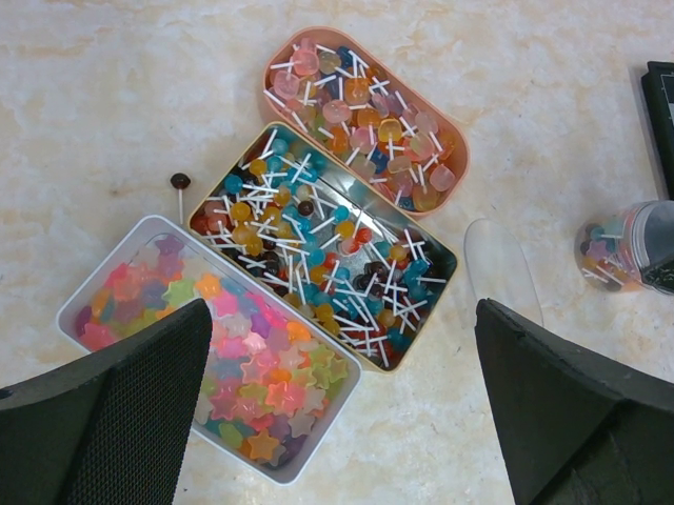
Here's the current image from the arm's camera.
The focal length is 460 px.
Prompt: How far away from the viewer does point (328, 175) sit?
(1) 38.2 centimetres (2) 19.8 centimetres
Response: 1

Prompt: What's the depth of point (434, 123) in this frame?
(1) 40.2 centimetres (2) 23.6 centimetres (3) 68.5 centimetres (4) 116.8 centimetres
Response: 1

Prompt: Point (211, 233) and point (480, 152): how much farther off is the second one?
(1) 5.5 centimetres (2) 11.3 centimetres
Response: 2

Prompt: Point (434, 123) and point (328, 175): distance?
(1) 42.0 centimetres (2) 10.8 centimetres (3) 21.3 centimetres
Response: 2

